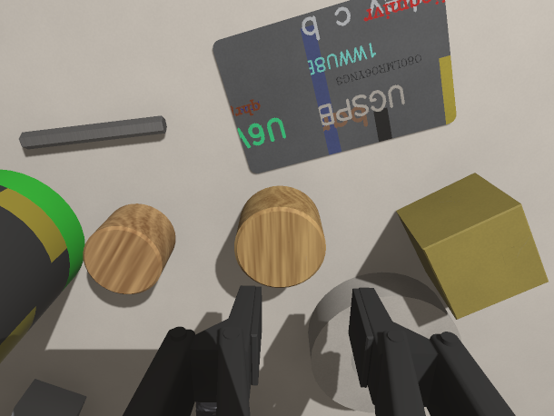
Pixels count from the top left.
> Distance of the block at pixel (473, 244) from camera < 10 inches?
yes
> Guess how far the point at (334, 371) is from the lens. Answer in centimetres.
19 centimetres
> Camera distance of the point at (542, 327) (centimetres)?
20 centimetres
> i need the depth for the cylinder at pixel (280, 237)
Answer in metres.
0.15 metres
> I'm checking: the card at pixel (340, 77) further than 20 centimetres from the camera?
no
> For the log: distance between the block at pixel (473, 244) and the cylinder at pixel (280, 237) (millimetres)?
70 millimetres
